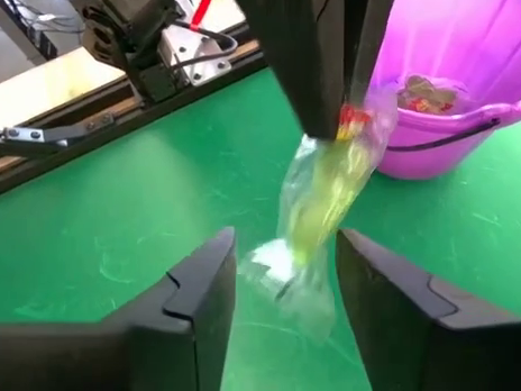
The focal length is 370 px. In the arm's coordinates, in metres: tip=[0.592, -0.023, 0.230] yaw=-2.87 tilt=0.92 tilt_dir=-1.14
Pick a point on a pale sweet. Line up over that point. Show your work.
Pale sweet: pixel (325, 200)
Going straight down, the gripper lands at: (327, 348)
Error right in the image ≈ 0.010 m
Error up in the image ≈ 0.014 m
Image right, in the arm's axes = (cos(yaw), sin(yaw)) = (cos(-2.87), sin(-2.87)) = (-0.963, -0.268)
Image up, in the arm's axes = (-sin(yaw), cos(yaw)) = (0.268, -0.963)
Move = error right × image right + error up × image up = 0.010 × (-0.963, -0.268) + 0.014 × (0.268, -0.963) = (-0.006, -0.016) m
Target = tip + move = (0.592, -0.023) + (-0.006, -0.016) = (0.586, -0.039) m
Distance to move = √((-0.006)² + (-0.016)²) = 0.017 m
Lined up before the move (within 0.02 m)? 0.017 < 0.02, so yes
